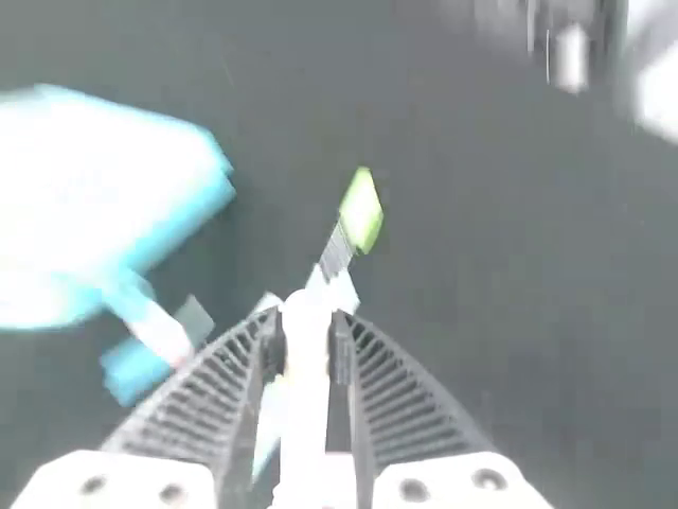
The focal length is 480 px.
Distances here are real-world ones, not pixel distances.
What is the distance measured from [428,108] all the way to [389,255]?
0.129 m

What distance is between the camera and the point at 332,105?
0.369 meters

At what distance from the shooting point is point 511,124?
0.387 m

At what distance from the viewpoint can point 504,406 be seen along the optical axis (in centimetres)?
31.4

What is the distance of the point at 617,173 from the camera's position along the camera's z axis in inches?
15.23

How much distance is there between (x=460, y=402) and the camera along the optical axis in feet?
1.018

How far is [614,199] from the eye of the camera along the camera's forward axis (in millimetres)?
378

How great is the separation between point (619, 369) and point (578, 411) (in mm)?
45

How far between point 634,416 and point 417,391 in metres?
0.299

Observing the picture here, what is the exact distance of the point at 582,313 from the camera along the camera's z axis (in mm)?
343

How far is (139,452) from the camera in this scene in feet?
0.265

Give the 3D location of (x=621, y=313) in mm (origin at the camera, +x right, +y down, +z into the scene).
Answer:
(198, 42, 347)

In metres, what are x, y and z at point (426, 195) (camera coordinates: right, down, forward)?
(0.059, -0.044, 0.357)

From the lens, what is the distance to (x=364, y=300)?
0.324m

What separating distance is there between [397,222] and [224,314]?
0.137m

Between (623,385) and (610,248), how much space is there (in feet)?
0.330

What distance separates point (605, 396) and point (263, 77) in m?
0.336

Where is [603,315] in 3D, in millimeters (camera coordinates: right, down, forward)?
(183, 44, 344)
